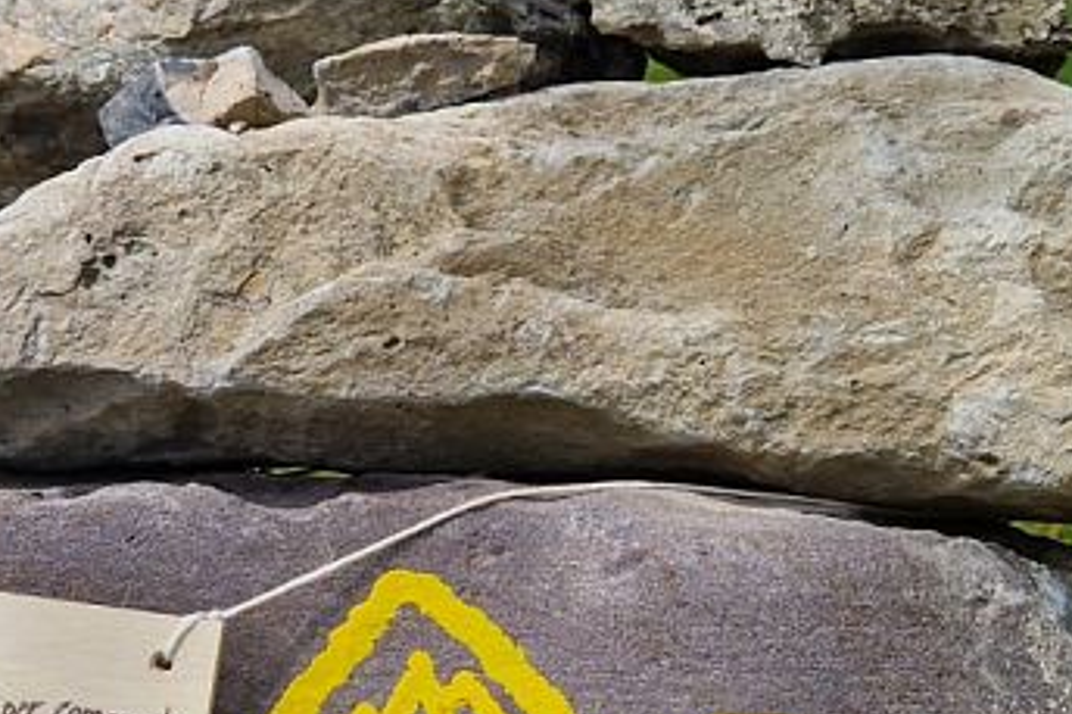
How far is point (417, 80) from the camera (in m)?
0.492
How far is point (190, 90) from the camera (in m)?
0.485
